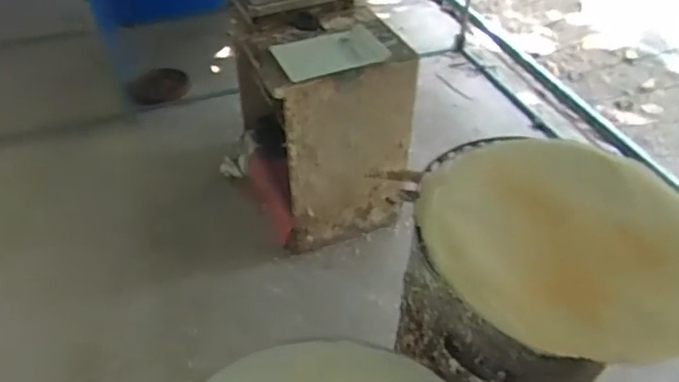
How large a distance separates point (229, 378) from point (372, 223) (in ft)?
4.39

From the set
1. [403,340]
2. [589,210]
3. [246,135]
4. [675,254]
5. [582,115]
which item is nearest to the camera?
[675,254]

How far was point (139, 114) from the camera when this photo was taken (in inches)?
104.40

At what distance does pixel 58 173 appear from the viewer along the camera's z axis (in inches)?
92.57

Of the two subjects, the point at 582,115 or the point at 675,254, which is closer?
the point at 675,254

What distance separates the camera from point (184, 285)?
183.6cm

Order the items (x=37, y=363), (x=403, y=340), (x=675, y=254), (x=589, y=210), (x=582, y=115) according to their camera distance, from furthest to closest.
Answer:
1. (x=582, y=115)
2. (x=37, y=363)
3. (x=403, y=340)
4. (x=589, y=210)
5. (x=675, y=254)

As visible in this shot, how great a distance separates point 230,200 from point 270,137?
0.946ft

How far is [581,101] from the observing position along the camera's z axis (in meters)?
2.72

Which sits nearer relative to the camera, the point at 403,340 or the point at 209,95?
the point at 403,340

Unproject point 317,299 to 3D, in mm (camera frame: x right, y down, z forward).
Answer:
(-70, 344, 1737)

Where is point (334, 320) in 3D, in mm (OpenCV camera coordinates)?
(-17, 395, 1677)

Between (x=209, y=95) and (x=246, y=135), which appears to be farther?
(x=209, y=95)

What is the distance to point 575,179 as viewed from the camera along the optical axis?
0.86 m

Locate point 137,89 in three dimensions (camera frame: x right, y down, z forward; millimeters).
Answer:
(-997, -503, 2616)

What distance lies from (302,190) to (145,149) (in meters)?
1.16

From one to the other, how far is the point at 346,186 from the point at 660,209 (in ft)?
3.38

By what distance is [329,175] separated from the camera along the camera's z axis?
1.67 meters

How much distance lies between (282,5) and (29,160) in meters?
1.52

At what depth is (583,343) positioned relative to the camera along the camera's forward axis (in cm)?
70.1

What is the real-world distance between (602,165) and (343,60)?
93.0cm

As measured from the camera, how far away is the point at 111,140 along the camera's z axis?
258.6 cm

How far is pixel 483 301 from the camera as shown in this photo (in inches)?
28.81
